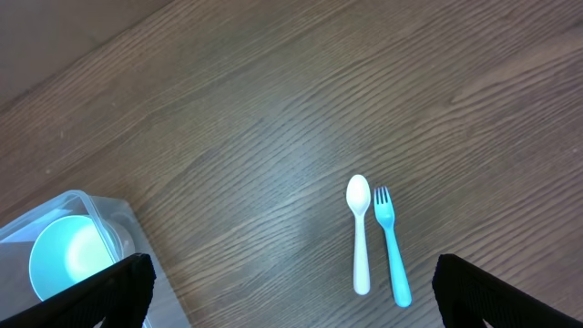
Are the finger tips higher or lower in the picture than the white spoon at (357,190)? lower
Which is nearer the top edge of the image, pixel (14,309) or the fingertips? the fingertips
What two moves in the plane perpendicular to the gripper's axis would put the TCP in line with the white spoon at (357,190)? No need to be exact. right 9 centimetres; down 13 centimetres
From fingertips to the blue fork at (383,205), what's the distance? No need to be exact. 34 centimetres
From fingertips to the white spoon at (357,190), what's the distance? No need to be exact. 32 centimetres
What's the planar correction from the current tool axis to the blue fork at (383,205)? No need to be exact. right 13 centimetres; down 15 centimetres
